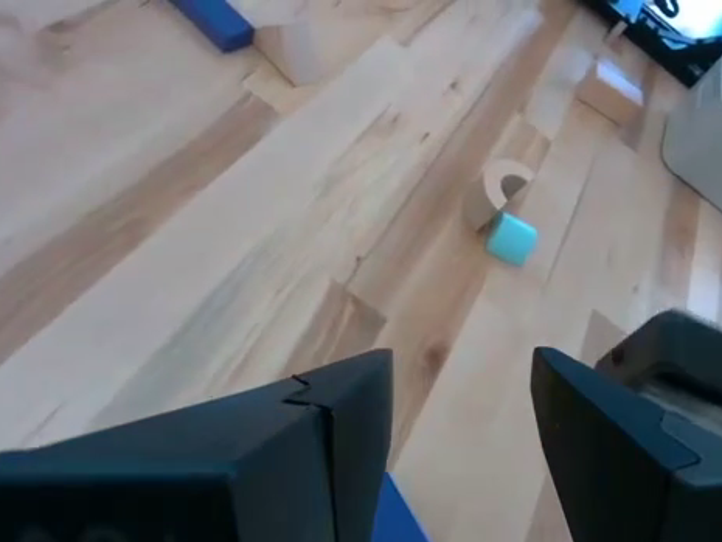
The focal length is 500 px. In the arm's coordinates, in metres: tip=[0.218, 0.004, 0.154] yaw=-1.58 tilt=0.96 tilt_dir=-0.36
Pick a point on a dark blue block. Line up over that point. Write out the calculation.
Dark blue block: pixel (222, 30)
Going straight down, the gripper lands at: (283, 483)
Offset right in the picture ~ -0.082 m
Offset up in the picture ~ 0.278 m
Picture right, in the arm's axes = (cos(yaw), sin(yaw)) = (cos(-1.58), sin(-1.58)) = (-0.009, -1.000)
Picture up, in the arm's axes = (-sin(yaw), cos(yaw)) = (1.000, -0.009)
Move = offset right * picture right + offset up * picture up = -0.082 * (-0.009, -1.000) + 0.278 * (1.000, -0.009) = (0.279, 0.079) m
Target = tip + move = (0.218, 0.004) + (0.279, 0.079) = (0.497, 0.083) m
Length of the move = sqrt(0.279**2 + 0.079**2) = 0.290 m
Lined up before moving (within 0.02 m)? 0.290 >= 0.02, so no
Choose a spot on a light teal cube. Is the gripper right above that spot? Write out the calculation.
Light teal cube: pixel (513, 238)
Going straight down, the gripper lands at: (283, 483)
Offset right in the picture ~ 0.138 m
Offset up in the picture ~ 0.173 m
Picture right, in the arm's axes = (cos(yaw), sin(yaw)) = (cos(-1.58), sin(-1.58)) = (-0.009, -1.000)
Picture up, in the arm's axes = (-sin(yaw), cos(yaw)) = (1.000, -0.009)
Move = offset right * picture right + offset up * picture up = 0.138 * (-0.009, -1.000) + 0.173 * (1.000, -0.009) = (0.172, -0.140) m
Target = tip + move = (0.218, 0.004) + (0.172, -0.140) = (0.390, -0.136) m
Length of the move = sqrt(0.172**2 + (-0.140)**2) = 0.222 m
Lined up (within 0.02 m)? 0.222 >= 0.02, so no
